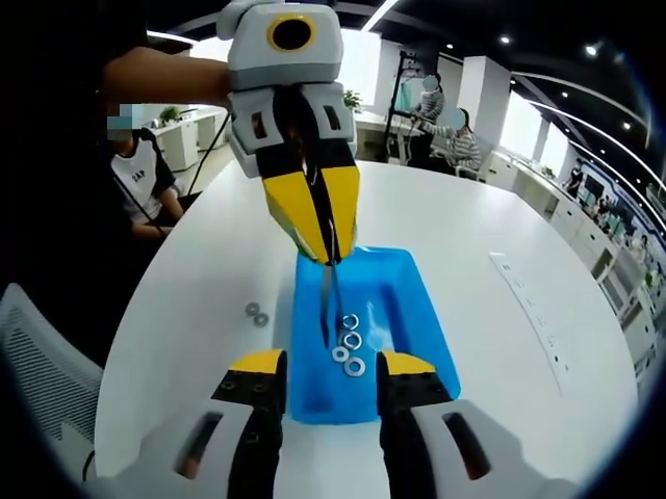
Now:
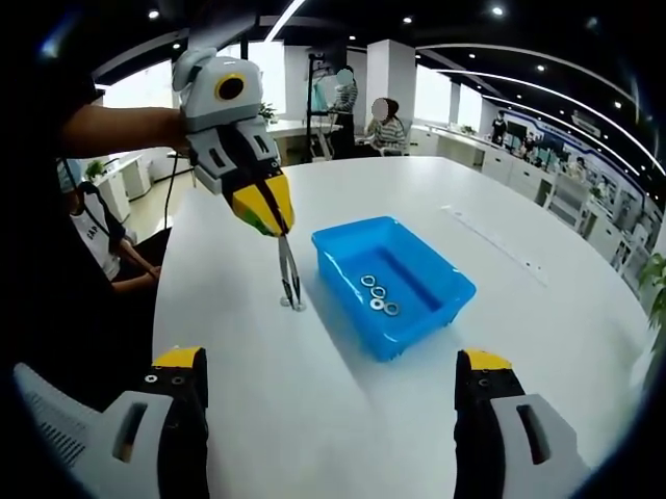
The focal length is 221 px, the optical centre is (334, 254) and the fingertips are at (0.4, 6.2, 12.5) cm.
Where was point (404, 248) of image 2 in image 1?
[408, 295]
